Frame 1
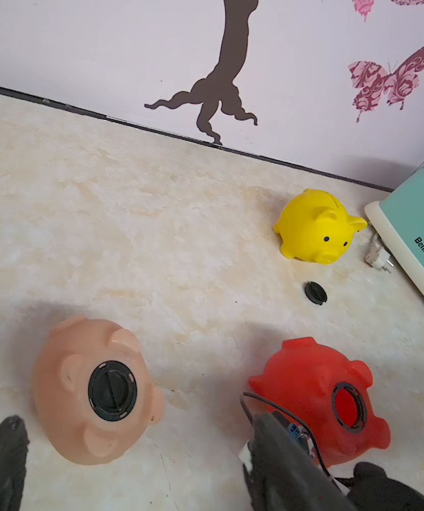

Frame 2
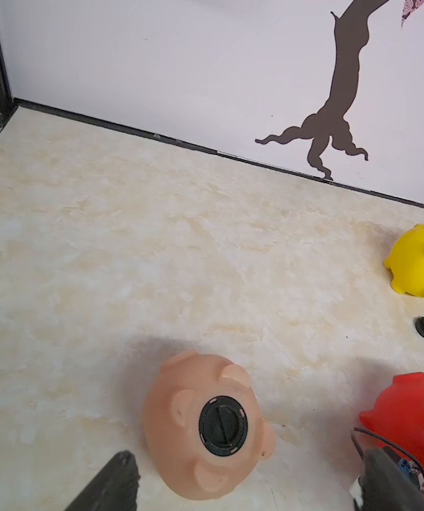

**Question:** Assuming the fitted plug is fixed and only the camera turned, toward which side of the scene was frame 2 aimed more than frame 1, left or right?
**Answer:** left

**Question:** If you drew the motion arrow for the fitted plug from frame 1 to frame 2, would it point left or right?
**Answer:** right

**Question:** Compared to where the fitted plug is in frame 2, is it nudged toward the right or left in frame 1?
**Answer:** left

